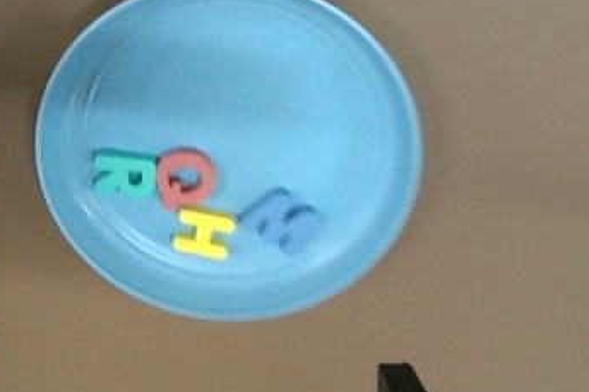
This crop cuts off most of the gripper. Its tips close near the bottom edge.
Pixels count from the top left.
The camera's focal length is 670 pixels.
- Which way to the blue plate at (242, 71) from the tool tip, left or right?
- To line up with the blue plate at (242, 71), the gripper must shift right.
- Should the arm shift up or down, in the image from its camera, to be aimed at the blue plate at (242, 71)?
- In the wrist camera frame, the gripper points at the blue plate at (242, 71) by going up.
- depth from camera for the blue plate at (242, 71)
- The camera sees the blue plate at (242, 71) at a depth of 342 millimeters.
